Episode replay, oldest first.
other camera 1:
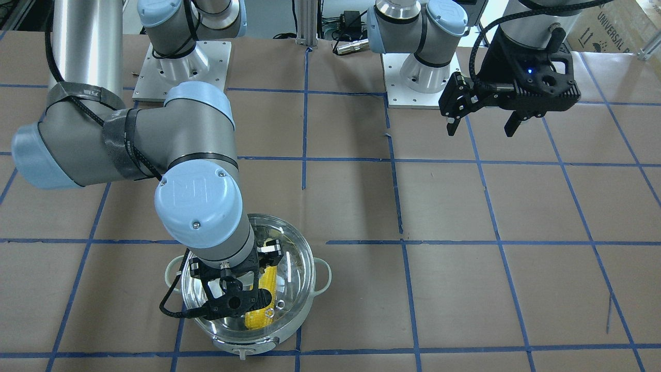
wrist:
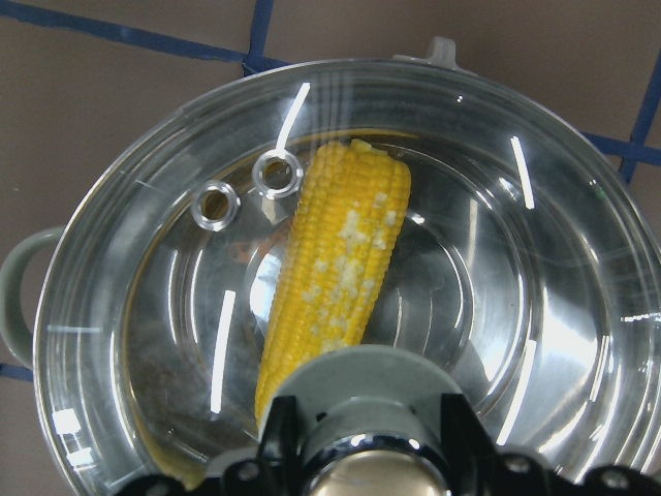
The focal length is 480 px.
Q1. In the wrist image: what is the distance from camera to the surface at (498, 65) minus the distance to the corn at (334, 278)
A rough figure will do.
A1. 59 millimeters.

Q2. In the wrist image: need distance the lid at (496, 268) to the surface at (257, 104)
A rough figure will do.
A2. 154 millimeters.

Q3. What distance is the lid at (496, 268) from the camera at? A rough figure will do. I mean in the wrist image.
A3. 261 millimeters.

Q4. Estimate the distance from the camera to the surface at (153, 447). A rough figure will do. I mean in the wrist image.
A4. 216 millimeters.

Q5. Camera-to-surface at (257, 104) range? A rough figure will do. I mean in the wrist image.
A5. 189 millimeters.

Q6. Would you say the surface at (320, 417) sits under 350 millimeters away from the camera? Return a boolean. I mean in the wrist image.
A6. True

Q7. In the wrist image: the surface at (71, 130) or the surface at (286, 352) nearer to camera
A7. The surface at (286, 352).

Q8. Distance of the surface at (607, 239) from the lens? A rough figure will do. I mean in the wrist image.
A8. 196 millimeters.

